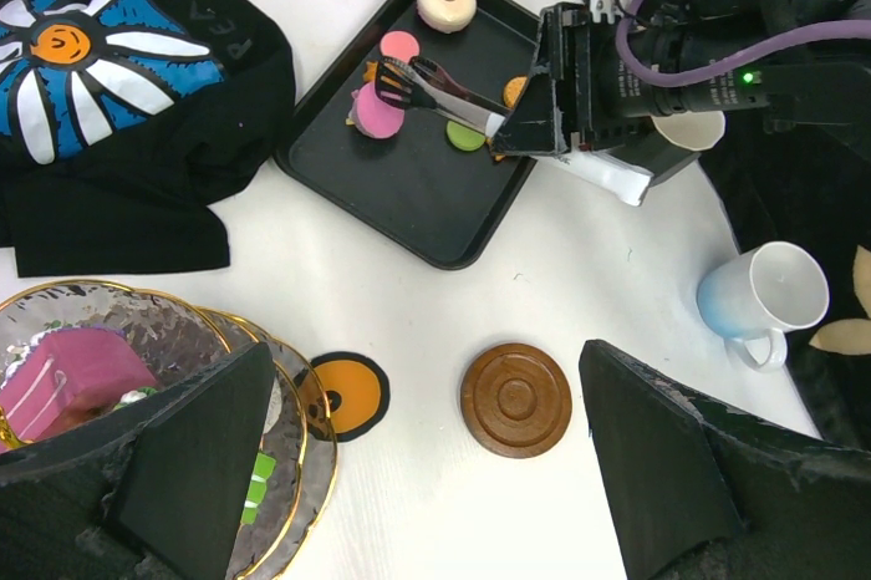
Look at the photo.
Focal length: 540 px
<question>Is the white mug at 763,296 slimmer than 2 inches? Answer yes or no.</question>
<answer>No</answer>
<question>Compared with the round pink pastry at 378,118, which side is the blue-white flower at 70,69 on in the image, left or right?</question>
<answer>left</answer>
<question>left or right: which way does the white mug at 763,296 go to reach the blue-white flower at 70,69?</question>
<answer>left</answer>
<question>In the frame, which way do you look from the blue-white flower at 70,69 to find the white mug at 763,296: down or up?</question>
<answer>down</answer>
<question>To put the white mug at 763,296 at the round pink pastry at 378,118, which way in the frame must it move? Answer with up or down.</question>
<answer>up</answer>
